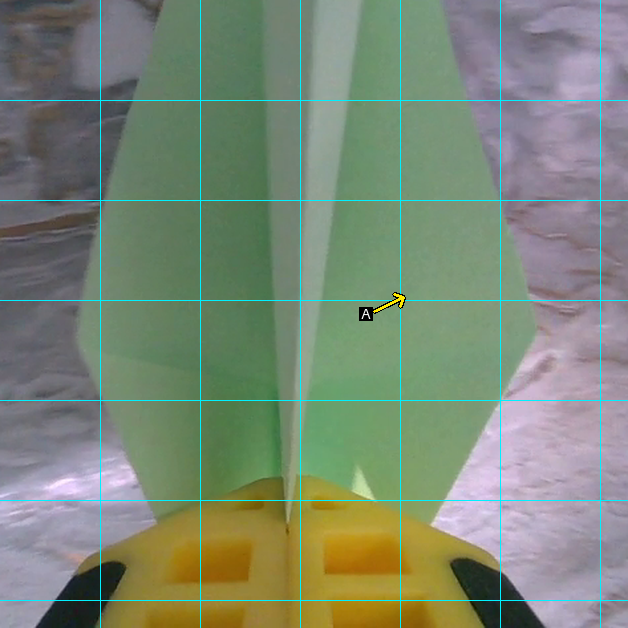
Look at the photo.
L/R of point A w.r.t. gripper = right
